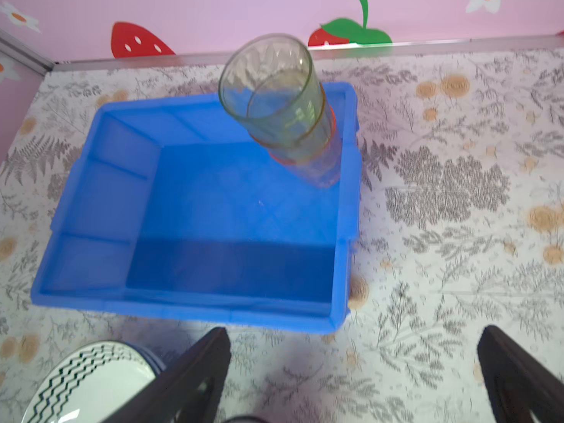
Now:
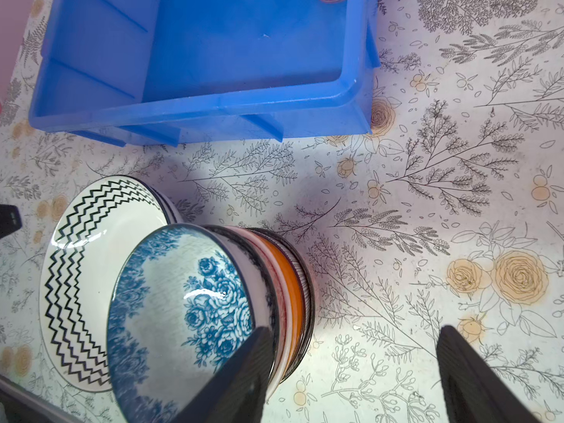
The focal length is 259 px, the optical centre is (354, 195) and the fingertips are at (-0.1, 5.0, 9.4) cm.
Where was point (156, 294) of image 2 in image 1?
out of view
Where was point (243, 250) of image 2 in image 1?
out of view
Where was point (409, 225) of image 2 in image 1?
[381, 394]
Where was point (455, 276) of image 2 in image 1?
out of view
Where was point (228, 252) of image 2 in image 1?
out of view
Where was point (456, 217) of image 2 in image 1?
[418, 390]
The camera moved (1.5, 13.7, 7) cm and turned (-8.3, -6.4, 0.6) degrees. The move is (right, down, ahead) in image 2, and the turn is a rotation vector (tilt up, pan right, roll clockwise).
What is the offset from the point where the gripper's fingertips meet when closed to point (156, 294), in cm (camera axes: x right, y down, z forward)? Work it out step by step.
In image 1: out of view, so can't triangulate
Estimated depth ≈ 18.4 cm
Right of the camera ≈ -14.0 cm
Down from the camera ≈ 6.6 cm
Offset = (right, down, depth) − fingertips = (-14.0, 6.6, 18.4) − (-0.1, 5.0, 9.4) = (-13.9, 1.6, 9.0) cm
Between the fingers? no
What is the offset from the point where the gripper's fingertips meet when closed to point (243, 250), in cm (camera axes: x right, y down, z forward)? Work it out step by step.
In image 1: out of view, so can't triangulate
Estimated depth ≈ 15.9 cm
Right of the camera ≈ -6.8 cm
Down from the camera ≈ 3.1 cm
Offset = (right, down, depth) − fingertips = (-6.8, 3.1, 15.9) − (-0.1, 5.0, 9.4) = (-6.7, -1.9, 6.5) cm
Between the fingers? no
